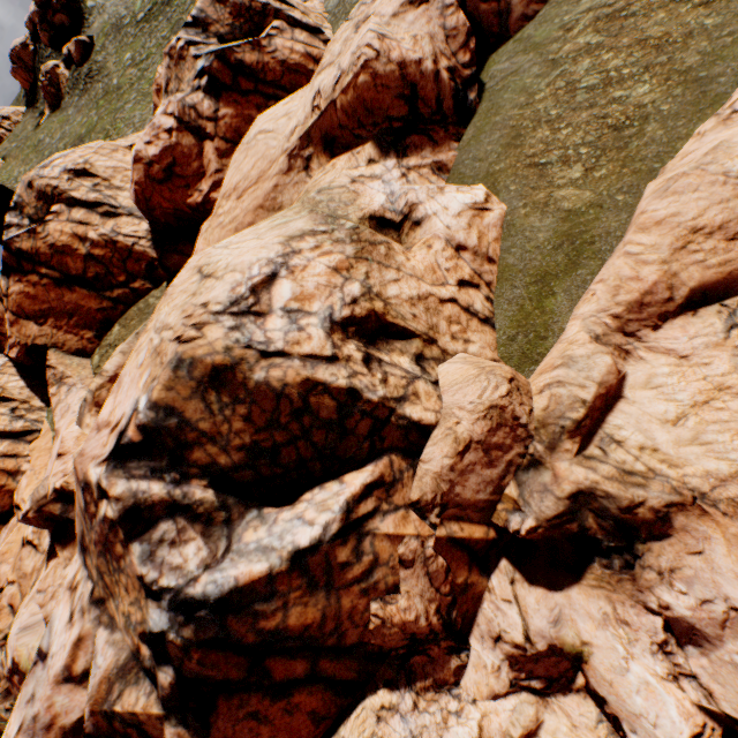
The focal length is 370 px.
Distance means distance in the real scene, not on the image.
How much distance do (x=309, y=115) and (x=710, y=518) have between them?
17873 mm

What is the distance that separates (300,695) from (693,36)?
65.1 ft

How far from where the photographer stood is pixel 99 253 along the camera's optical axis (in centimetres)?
2314

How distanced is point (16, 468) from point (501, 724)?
93.9 ft

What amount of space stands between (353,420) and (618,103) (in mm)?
12729

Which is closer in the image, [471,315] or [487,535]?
[487,535]

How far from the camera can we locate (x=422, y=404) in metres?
8.06

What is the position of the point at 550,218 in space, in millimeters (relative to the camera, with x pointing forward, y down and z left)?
(11156, -4550, -5491)

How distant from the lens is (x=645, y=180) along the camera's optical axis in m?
10.2

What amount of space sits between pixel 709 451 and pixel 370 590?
6.57 meters

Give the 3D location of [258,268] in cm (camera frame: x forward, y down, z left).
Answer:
(864, -236, 258)

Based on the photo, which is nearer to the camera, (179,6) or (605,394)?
(605,394)

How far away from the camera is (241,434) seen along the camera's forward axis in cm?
769

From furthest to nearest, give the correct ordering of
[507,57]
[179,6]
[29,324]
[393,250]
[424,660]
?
1. [179,6]
2. [29,324]
3. [507,57]
4. [393,250]
5. [424,660]

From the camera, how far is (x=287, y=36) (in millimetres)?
21141

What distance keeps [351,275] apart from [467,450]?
4.91 metres

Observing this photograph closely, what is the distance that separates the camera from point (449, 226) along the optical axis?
38.7ft

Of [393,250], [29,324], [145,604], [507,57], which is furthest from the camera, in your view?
[29,324]

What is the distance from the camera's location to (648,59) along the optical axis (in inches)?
445

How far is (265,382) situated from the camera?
751cm

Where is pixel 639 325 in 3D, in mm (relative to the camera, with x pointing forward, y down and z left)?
(7750, -908, -5679)

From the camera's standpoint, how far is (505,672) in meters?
7.42

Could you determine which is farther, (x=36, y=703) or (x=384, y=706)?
(x=36, y=703)
